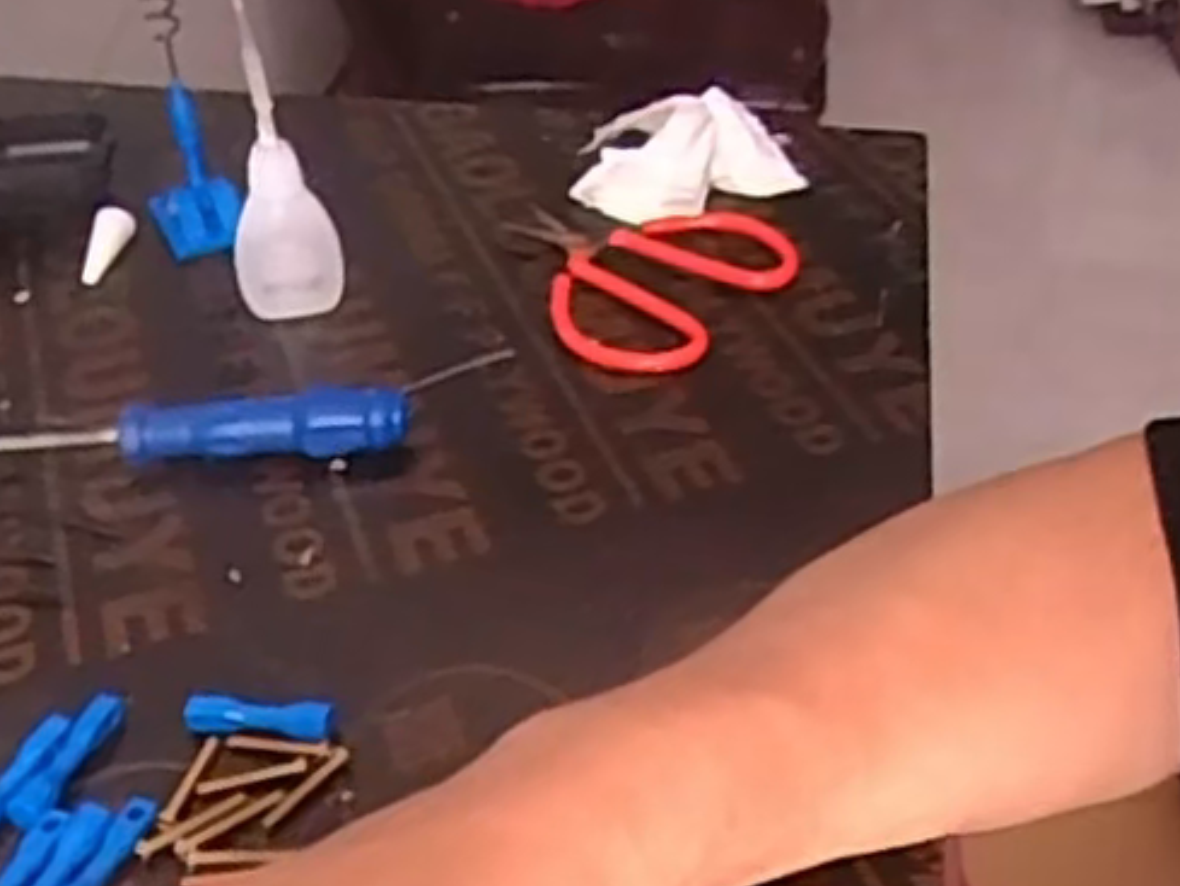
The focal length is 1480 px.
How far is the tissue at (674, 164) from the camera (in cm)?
59.9
